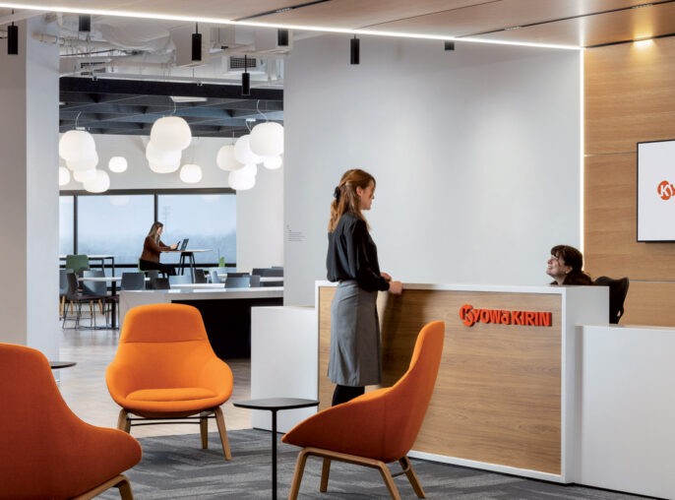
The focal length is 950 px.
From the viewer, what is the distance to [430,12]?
255 inches

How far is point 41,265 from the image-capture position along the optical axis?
29.6ft

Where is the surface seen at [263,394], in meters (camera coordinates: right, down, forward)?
(-0.53, 1.02, 6.73)

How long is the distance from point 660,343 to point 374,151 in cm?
448

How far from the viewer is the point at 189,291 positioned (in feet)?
35.9

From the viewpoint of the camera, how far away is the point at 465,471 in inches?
213

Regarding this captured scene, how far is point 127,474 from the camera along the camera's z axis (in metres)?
5.33

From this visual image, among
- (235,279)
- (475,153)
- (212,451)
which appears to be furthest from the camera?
(235,279)

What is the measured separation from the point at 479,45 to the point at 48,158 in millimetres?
4223

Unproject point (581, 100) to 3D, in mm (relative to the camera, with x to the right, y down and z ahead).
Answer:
(1972, -1207, 7691)

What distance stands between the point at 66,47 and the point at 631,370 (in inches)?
343

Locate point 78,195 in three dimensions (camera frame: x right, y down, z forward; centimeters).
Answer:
(-580, -122, 2123)

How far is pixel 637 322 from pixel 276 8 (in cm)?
364

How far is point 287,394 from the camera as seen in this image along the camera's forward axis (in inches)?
256

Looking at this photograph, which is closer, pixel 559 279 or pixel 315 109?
pixel 559 279

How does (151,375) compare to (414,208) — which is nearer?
(151,375)

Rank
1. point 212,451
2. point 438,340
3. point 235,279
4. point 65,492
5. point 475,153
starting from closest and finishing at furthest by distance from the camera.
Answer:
1. point 65,492
2. point 438,340
3. point 212,451
4. point 475,153
5. point 235,279

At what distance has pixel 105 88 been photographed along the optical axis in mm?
12789

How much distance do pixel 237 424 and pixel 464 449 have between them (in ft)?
7.14

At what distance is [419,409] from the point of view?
14.4 feet

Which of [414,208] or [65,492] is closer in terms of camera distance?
[65,492]

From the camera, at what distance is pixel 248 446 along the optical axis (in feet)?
20.3

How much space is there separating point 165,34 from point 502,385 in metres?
6.94
